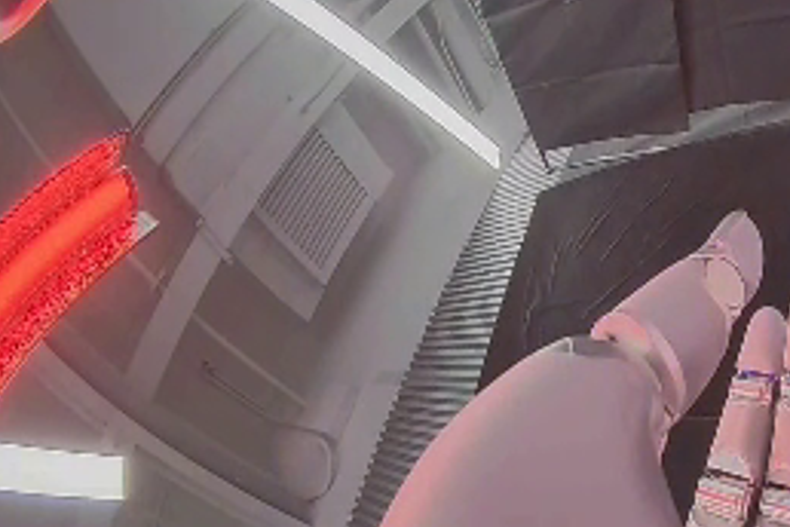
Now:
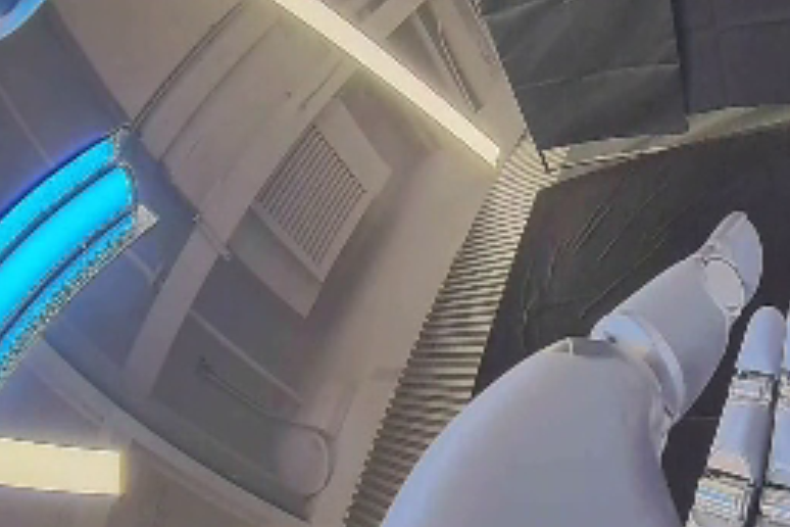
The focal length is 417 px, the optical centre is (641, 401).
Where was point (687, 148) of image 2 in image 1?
[688, 148]
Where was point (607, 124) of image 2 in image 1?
[609, 124]
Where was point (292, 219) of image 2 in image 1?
[294, 222]
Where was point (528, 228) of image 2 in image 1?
[530, 229]
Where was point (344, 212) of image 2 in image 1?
[346, 216]
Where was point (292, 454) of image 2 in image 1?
[295, 458]
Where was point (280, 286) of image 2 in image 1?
[282, 290]
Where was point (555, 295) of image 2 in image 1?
[558, 296]
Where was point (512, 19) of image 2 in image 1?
[513, 21]
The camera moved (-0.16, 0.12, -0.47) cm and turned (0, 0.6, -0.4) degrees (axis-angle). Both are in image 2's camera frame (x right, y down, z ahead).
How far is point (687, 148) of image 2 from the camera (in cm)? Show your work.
In image 1: (688, 148)
Lens distortion: too large to triangulate
Estimated depth ≈ 130.6 cm
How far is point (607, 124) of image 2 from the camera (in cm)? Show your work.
In image 1: (609, 124)
Lens distortion: too large to triangulate
Estimated depth ≈ 141.8 cm
